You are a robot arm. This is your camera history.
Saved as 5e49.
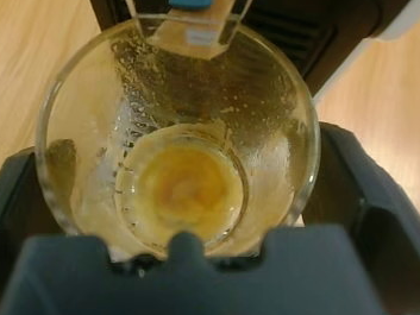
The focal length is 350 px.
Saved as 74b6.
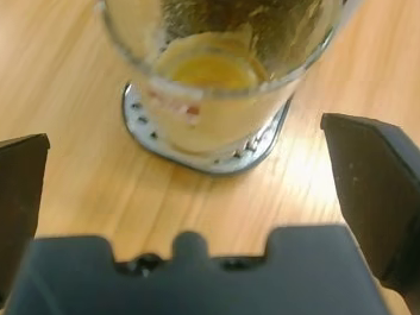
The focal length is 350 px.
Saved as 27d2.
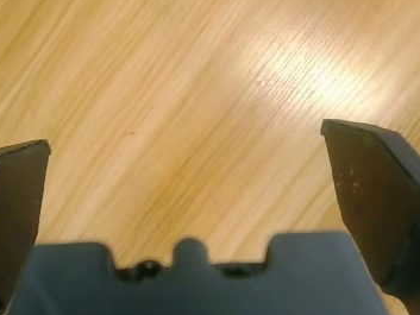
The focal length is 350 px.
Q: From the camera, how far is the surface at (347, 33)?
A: Approx. 9.9 inches
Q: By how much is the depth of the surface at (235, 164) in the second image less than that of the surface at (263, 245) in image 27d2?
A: 2.9 inches
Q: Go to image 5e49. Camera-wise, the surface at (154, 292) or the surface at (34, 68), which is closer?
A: The surface at (154, 292)
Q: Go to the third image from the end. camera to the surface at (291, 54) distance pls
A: Approx. 4.6 inches
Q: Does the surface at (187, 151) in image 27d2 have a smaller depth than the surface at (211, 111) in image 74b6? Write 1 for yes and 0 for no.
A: 0
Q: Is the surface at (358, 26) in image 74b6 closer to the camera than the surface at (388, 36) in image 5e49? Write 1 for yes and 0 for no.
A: 0
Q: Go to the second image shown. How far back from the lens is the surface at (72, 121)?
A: Approx. 8.1 inches
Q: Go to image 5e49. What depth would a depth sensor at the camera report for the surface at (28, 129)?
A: Approx. 7.9 inches
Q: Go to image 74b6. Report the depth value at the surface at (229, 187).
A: Approx. 7.9 inches
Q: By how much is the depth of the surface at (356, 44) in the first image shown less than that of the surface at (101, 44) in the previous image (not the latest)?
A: 4.6 inches
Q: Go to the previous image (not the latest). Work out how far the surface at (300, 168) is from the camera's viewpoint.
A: Approx. 8.2 inches
